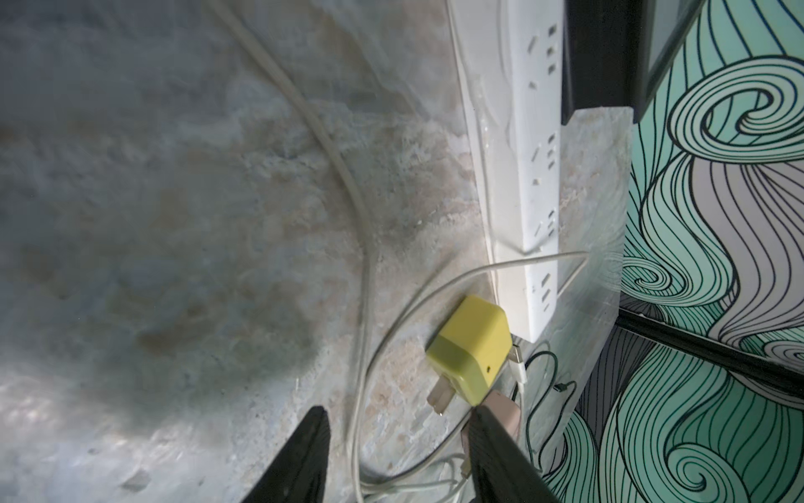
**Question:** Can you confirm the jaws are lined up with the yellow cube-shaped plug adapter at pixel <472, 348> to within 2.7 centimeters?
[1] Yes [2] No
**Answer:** 2

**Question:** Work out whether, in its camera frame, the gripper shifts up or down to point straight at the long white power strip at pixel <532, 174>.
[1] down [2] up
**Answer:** 2

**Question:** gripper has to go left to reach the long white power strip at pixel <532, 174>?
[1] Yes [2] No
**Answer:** 2

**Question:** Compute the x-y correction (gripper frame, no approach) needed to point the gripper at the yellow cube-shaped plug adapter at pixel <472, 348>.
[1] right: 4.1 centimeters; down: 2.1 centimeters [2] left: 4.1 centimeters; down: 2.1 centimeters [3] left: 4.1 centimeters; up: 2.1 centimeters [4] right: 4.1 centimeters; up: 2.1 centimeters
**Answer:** 1

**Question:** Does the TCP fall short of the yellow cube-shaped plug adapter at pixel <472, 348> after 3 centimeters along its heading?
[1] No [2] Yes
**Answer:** 2

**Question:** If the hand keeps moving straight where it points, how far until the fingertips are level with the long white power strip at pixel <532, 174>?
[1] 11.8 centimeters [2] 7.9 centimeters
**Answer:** 2

